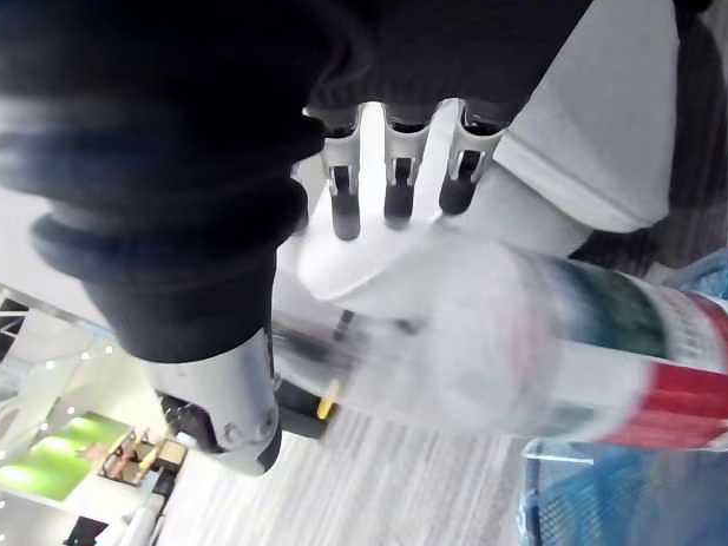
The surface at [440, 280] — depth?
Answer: The range from the camera to the surface at [440, 280] is 8.1 centimetres.
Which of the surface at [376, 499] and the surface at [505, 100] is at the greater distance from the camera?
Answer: From the camera's viewpoint, the farther of the surface at [376, 499] and the surface at [505, 100] is the surface at [376, 499].
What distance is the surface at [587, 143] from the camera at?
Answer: The camera sees the surface at [587, 143] at a depth of 31.3 centimetres.
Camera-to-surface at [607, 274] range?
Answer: The picture puts the surface at [607, 274] at a depth of 9.1 centimetres.
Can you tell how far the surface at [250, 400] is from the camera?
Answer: The camera sees the surface at [250, 400] at a depth of 7.0 centimetres.
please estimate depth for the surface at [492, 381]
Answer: Seen from the camera, the surface at [492, 381] lies at a depth of 7.2 centimetres.
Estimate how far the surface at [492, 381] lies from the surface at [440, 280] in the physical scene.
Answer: The actual distance between the surface at [440, 280] and the surface at [492, 381] is close to 2.4 centimetres.
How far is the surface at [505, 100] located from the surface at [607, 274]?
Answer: A string stretched from the surface at [505, 100] to the surface at [607, 274] would measure 5.1 centimetres.
